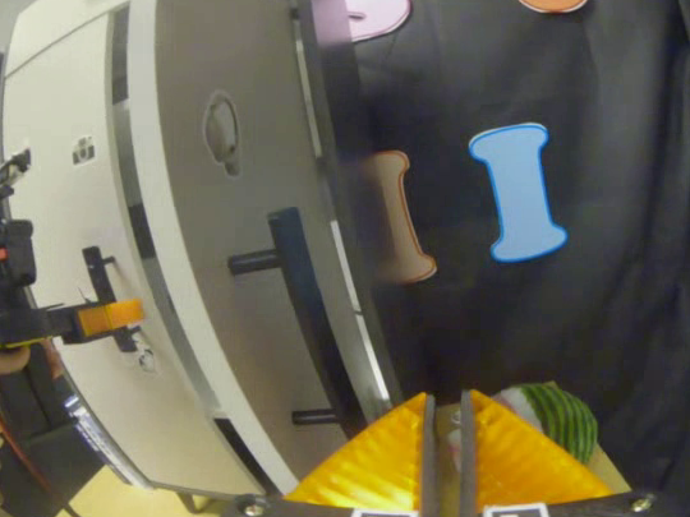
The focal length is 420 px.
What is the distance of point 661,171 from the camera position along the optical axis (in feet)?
1.210

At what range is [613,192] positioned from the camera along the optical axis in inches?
15.80

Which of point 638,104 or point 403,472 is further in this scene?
point 638,104

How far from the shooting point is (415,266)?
0.532 m

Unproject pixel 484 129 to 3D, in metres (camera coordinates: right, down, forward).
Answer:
(0.166, -0.180, 0.449)

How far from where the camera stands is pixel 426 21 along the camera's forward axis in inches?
17.33

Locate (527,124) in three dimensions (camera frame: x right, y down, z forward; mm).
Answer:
(213, -183, 423)

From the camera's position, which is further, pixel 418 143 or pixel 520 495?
pixel 418 143

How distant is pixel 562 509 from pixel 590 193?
0.460 metres

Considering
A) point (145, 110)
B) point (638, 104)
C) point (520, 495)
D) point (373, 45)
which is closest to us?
point (520, 495)

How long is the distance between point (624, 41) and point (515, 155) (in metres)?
0.226

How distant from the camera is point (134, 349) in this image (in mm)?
277

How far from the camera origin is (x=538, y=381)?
0.535 metres

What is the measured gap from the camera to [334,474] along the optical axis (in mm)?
96

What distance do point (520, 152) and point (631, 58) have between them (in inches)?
8.10

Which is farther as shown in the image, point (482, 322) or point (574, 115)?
point (482, 322)

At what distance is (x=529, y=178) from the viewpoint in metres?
0.441

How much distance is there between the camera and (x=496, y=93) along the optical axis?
429 millimetres

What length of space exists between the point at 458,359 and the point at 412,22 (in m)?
0.546

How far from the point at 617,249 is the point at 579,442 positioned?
0.286 meters

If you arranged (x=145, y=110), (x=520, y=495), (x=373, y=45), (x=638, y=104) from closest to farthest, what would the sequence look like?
(x=520, y=495) → (x=145, y=110) → (x=638, y=104) → (x=373, y=45)

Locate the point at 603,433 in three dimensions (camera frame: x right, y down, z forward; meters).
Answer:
(0.437, 0.377, 0.558)

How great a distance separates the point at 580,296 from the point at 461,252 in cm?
17.6
